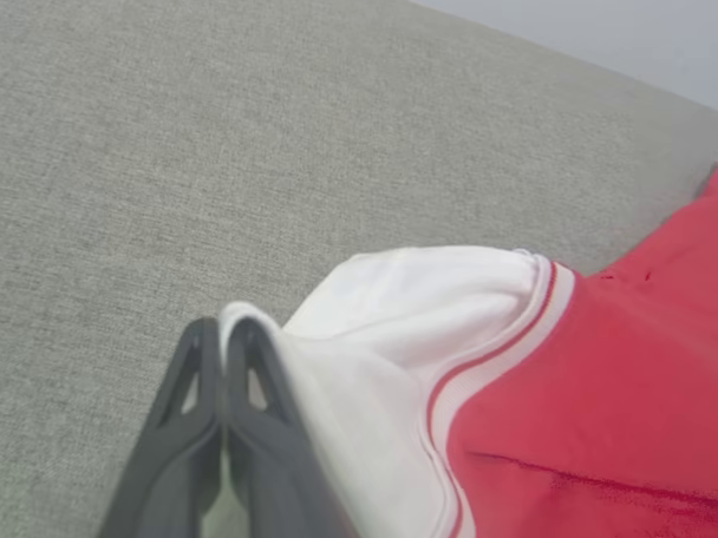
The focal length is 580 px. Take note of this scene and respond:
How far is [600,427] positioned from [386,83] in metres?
0.21

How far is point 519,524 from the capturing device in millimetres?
203

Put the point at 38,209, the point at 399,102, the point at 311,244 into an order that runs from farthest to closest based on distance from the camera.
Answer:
the point at 399,102 > the point at 311,244 > the point at 38,209

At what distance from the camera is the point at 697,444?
0.25m

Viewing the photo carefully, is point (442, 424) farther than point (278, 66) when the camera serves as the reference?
No

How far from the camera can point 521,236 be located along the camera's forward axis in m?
0.28

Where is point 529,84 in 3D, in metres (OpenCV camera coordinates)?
(0.107, -0.119, 0.401)

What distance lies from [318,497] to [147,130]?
0.21 m

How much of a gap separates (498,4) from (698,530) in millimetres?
547

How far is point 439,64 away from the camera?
1.239ft

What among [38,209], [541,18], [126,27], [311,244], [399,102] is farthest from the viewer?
[541,18]

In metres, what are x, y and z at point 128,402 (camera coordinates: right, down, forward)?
(-0.071, 0.041, 0.169)

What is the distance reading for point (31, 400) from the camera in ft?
0.52

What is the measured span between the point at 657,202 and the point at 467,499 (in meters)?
0.23

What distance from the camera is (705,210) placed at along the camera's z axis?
14.22 inches

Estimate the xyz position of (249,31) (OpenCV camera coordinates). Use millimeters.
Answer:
(-62, -135, 326)

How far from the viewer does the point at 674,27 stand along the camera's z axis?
2.152ft

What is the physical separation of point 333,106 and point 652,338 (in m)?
0.18

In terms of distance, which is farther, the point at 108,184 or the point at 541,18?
the point at 541,18

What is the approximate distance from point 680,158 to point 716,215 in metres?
0.06

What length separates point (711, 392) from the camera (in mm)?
267

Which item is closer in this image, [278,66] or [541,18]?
[278,66]

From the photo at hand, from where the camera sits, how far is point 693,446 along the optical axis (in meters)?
0.25
